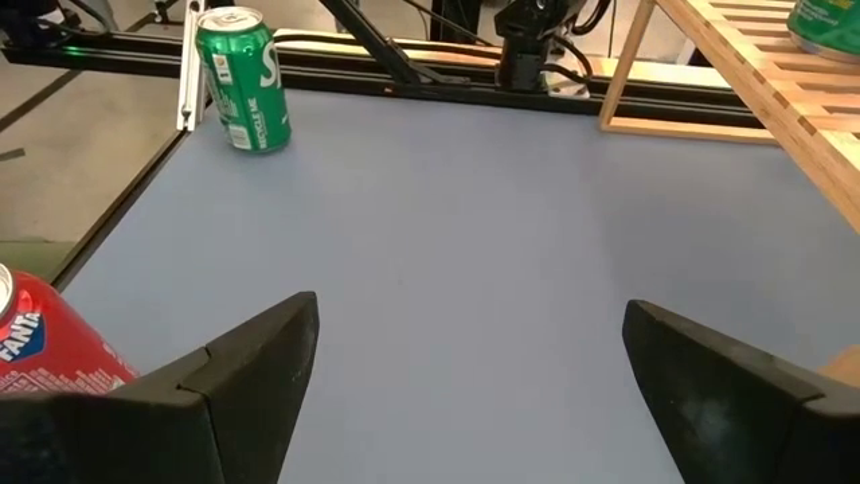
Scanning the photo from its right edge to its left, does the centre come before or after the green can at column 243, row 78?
before
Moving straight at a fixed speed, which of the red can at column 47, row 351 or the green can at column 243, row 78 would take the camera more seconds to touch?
the green can
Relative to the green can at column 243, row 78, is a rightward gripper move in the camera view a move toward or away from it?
away from
